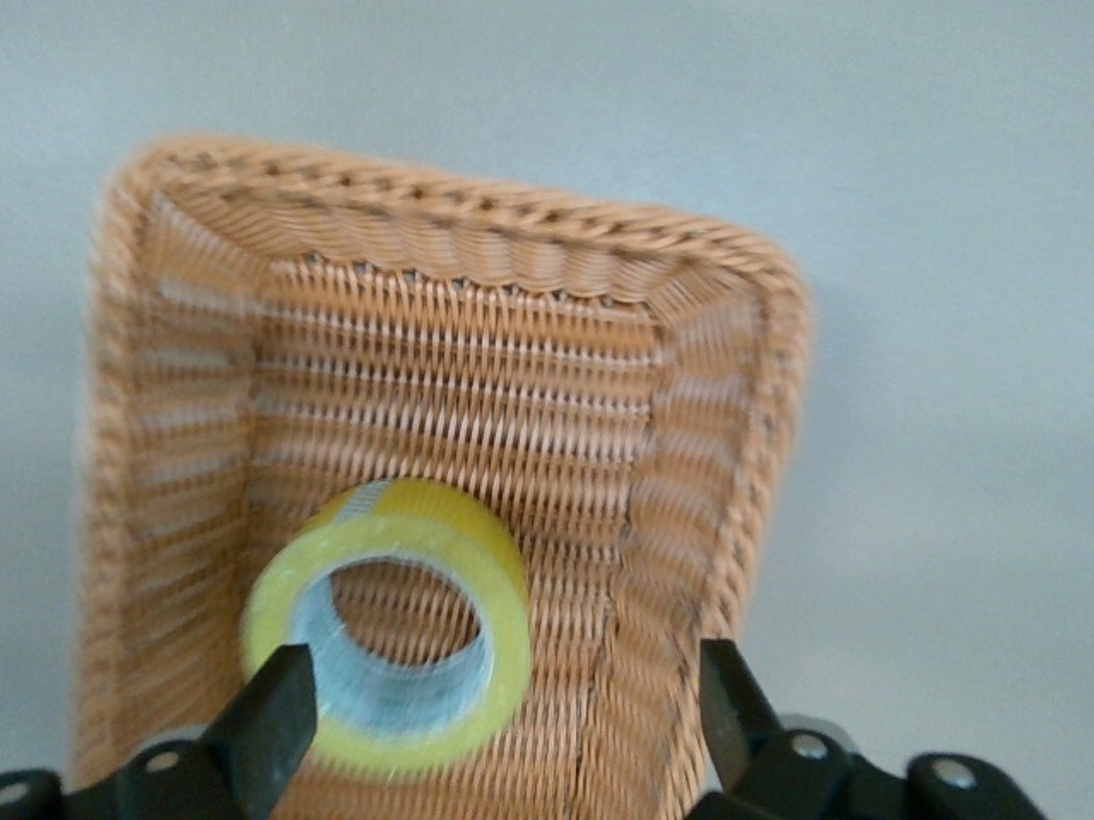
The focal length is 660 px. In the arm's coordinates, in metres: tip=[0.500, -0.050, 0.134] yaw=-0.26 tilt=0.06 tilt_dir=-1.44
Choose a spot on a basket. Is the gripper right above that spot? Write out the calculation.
Basket: pixel (464, 258)
Going straight down, the gripper lands at: (516, 497)
Error right in the picture: about -0.017 m
Error up in the picture: about 0.102 m
Picture right, in the arm's axes = (cos(yaw), sin(yaw)) = (cos(-0.26), sin(-0.26)) = (0.966, -0.257)
Picture up, in the arm's axes = (-sin(yaw), cos(yaw)) = (0.257, 0.966)
Move = error right * picture right + error up * picture up = -0.017 * (0.966, -0.257) + 0.102 * (0.257, 0.966) = (0.010, 0.103) m
Goal = tip + move = (0.500, -0.050) + (0.010, 0.103) = (0.510, 0.053) m
Distance to move = sqrt(0.010^2 + 0.103^2) = 0.103 m
Lined up (within 0.02 m)? 0.103 >= 0.02, so no
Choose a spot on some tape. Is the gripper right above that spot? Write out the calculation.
Tape: pixel (388, 622)
Going straight down, the gripper lands at: (516, 497)
Error right in the picture: about -0.060 m
Error up in the picture: about -0.059 m
Picture right, in the arm's axes = (cos(yaw), sin(yaw)) = (cos(-0.26), sin(-0.26)) = (0.966, -0.257)
Picture up, in the arm's axes = (-sin(yaw), cos(yaw)) = (0.257, 0.966)
Move = error right * picture right + error up * picture up = -0.060 * (0.966, -0.257) + (-0.059) * (0.257, 0.966) = (-0.073, -0.042) m
Goal = tip + move = (0.500, -0.050) + (-0.073, -0.042) = (0.427, -0.092) m
Distance to move = sqrt((-0.073)^2 + (-0.042)^2) = 0.084 m
Lined up (within 0.02 m)? 0.084 >= 0.02, so no
